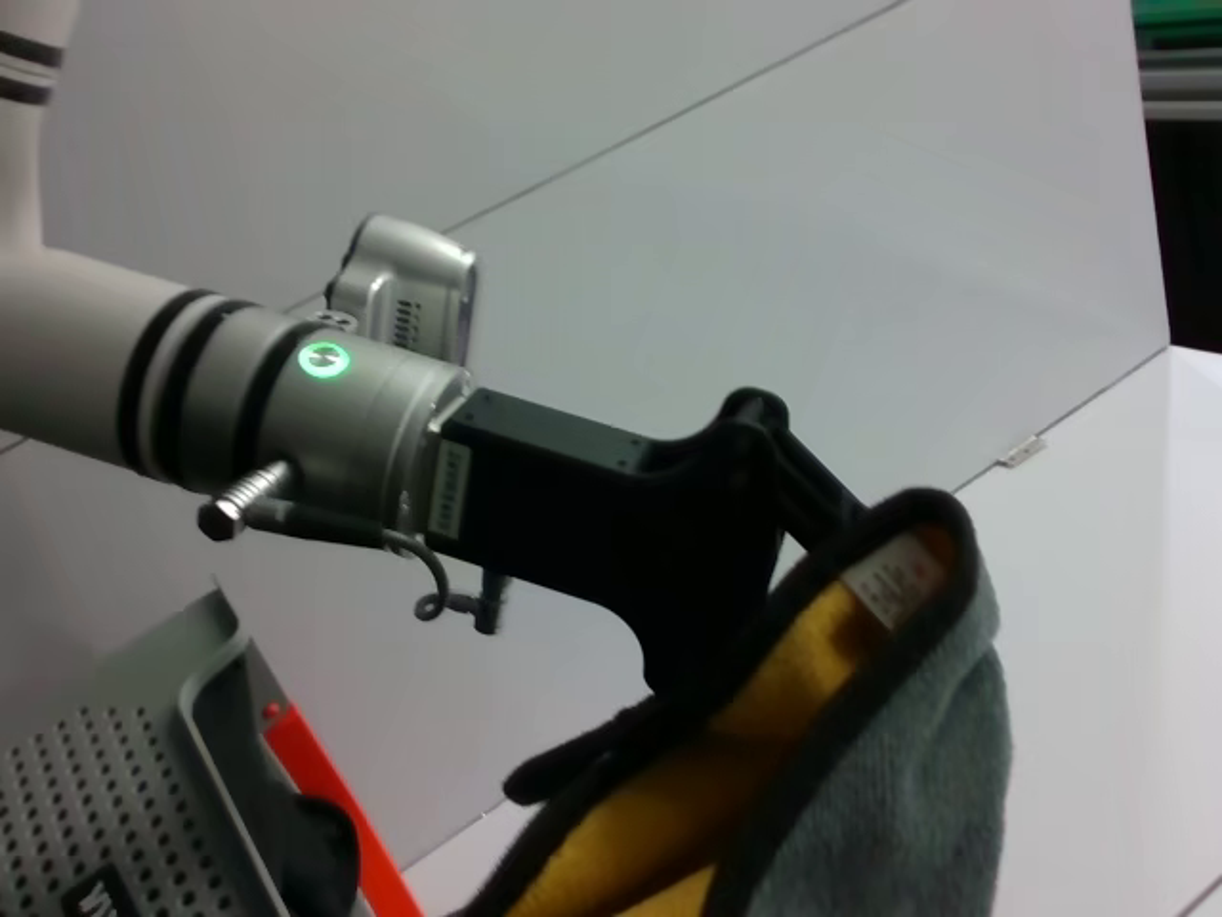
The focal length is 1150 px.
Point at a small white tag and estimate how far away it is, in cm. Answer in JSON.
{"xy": [898, 577], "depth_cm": 25.4}
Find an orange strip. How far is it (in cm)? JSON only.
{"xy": [294, 744], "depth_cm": 64.8}
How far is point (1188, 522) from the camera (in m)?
0.851
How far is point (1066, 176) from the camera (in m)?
0.970
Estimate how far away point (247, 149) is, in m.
0.620
